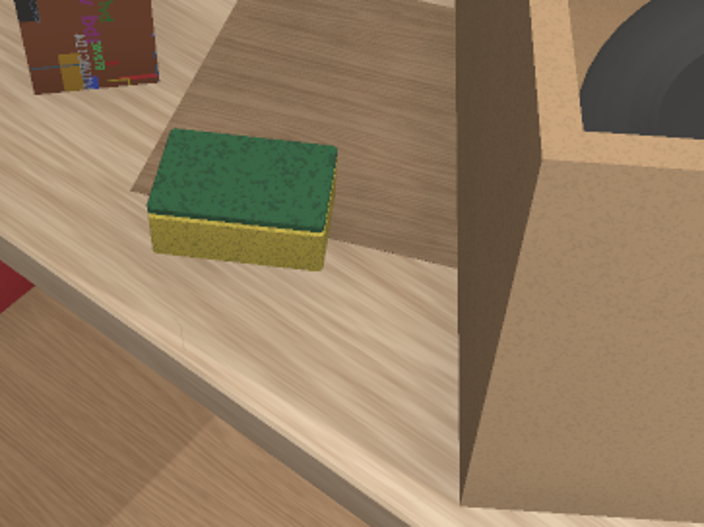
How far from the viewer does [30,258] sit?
593mm

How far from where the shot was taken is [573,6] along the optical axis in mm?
736

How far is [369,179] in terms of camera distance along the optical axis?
63.3cm

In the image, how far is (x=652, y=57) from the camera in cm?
62.5

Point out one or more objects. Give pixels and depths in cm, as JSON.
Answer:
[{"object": "sponge", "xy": [243, 200], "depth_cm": 56.8}]

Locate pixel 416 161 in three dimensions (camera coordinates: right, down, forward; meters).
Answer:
(0.036, -0.058, 0.643)

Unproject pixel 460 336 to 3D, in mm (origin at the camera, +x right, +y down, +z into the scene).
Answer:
(53, 35, 556)

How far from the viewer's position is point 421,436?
1.742 feet

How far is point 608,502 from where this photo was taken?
1.640 ft

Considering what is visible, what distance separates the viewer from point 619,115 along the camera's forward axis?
0.613 meters

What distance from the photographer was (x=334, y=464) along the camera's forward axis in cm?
52.0
